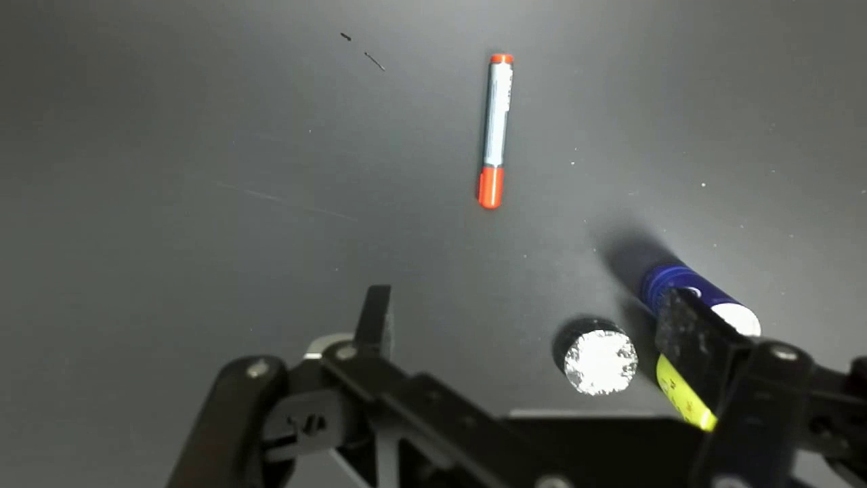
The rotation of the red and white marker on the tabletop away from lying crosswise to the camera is 86 deg.
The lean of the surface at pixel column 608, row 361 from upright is 87 deg.
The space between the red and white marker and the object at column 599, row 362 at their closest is 15.2 cm.
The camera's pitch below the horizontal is 73 deg.
